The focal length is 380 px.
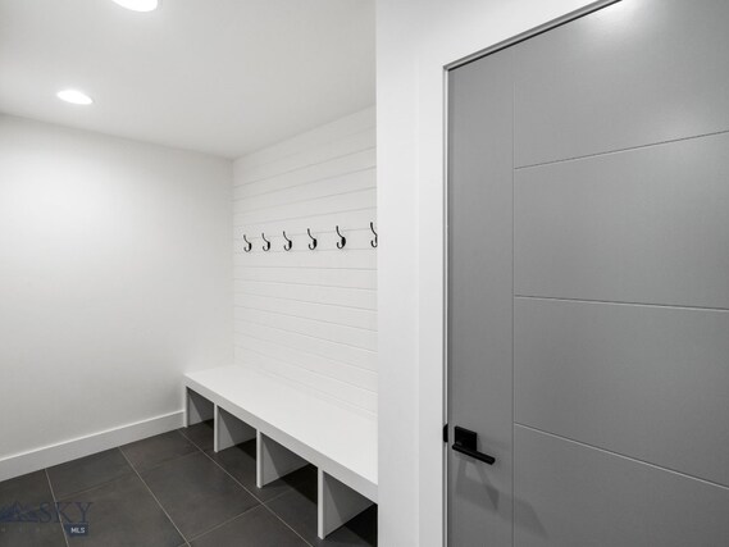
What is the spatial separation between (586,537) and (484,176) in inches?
40.9

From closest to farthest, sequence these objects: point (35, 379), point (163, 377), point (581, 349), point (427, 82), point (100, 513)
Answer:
point (581, 349), point (427, 82), point (100, 513), point (35, 379), point (163, 377)

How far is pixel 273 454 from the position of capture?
2.72 metres

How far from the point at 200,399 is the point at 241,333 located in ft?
2.37

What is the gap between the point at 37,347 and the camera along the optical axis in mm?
2738

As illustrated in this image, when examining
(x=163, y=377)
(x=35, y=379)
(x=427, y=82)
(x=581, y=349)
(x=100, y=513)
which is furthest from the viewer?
(x=163, y=377)

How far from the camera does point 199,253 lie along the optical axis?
3.63 meters

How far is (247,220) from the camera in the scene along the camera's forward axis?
3691mm

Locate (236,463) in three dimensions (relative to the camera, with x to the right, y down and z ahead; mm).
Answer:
(-1024, 1505, 2938)

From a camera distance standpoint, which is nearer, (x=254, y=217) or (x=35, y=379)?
(x=35, y=379)

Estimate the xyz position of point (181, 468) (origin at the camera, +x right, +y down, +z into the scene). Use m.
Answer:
(-1.41, 1.49, 2.82)

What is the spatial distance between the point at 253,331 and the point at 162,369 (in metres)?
0.87

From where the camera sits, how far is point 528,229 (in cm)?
112

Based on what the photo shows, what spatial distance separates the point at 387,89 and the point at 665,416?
1.34 meters

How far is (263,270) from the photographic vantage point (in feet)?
11.5

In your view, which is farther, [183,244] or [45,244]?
[183,244]

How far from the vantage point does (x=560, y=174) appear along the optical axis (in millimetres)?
1063

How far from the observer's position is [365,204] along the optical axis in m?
2.61

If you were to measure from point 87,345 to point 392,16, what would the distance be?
10.6 feet

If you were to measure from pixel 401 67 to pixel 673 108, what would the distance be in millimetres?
858

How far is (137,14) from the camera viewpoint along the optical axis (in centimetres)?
156

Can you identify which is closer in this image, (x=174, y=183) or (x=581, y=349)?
(x=581, y=349)

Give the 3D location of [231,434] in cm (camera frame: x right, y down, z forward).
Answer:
(-116, 139, 319)
